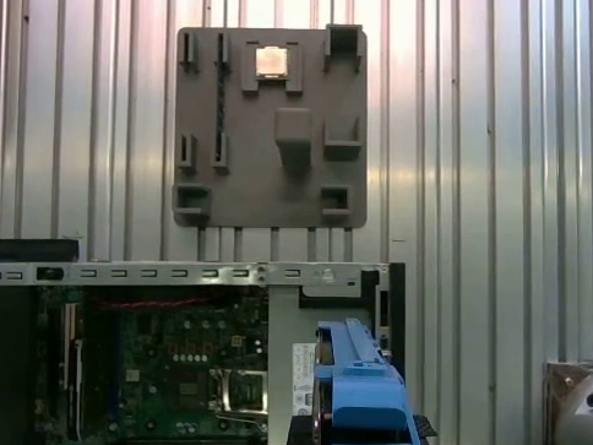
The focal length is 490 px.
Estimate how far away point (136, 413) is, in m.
0.504
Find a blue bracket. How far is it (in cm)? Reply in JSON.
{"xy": [374, 441], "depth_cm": 12.2}
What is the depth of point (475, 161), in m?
0.541
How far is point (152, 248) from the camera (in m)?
0.525
